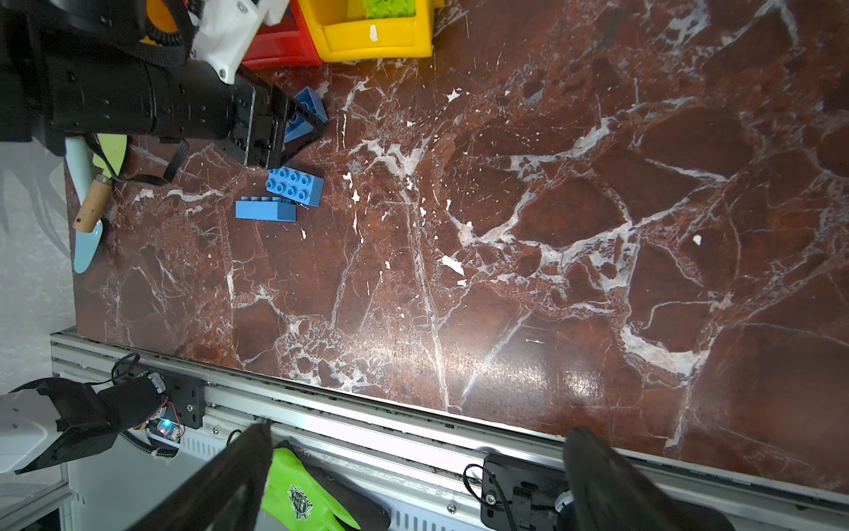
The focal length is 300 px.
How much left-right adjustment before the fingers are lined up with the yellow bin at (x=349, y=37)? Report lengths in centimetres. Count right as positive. -5.7
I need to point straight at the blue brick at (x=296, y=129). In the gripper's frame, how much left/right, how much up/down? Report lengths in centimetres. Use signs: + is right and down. [-12.6, -6.6]
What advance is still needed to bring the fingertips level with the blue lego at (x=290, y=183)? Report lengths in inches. 11.5
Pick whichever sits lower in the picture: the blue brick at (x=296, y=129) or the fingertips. the fingertips
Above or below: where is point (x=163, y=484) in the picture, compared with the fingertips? below
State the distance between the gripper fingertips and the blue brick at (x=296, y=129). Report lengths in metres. 0.335
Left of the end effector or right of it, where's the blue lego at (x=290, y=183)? left
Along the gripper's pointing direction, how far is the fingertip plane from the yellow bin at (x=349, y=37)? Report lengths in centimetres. 28.9
